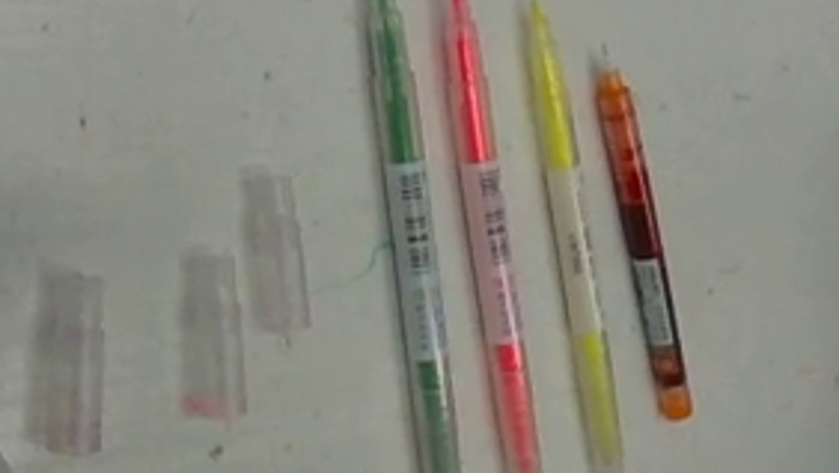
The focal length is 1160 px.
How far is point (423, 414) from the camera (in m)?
0.288
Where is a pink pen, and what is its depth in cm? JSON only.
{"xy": [468, 102], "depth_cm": 28.4}
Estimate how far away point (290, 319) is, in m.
0.255
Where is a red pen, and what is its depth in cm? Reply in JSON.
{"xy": [614, 99], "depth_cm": 32.9}
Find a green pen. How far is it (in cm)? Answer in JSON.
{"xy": [403, 144], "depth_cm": 26.9}
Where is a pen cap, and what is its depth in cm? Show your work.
Location: (272, 221)
Edge pixels: (264, 166), (283, 338)
Span in pixels = sqrt((283 - 264)^2 + (338 - 166)^2) = 173 px
True span ≈ 3.7 cm
Depth = focal length * true span / span in pixels = 1160 * 3.7 / 173 = 24.8 cm
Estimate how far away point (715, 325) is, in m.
0.396
